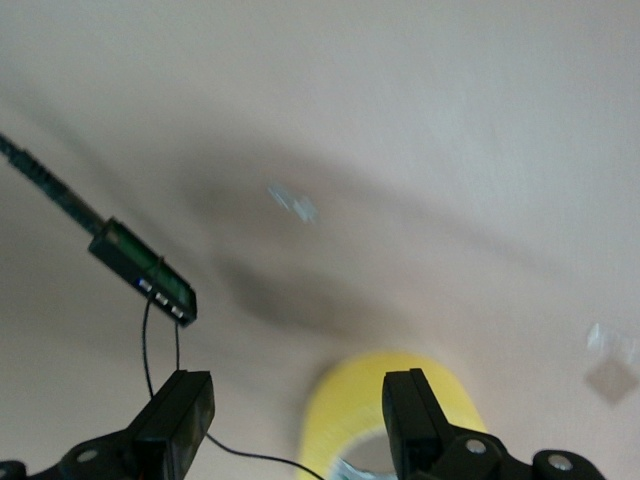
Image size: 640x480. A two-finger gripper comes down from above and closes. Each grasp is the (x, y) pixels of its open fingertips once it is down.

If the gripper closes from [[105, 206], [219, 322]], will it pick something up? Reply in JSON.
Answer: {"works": true}

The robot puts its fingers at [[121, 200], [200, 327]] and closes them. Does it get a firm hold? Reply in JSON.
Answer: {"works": true}

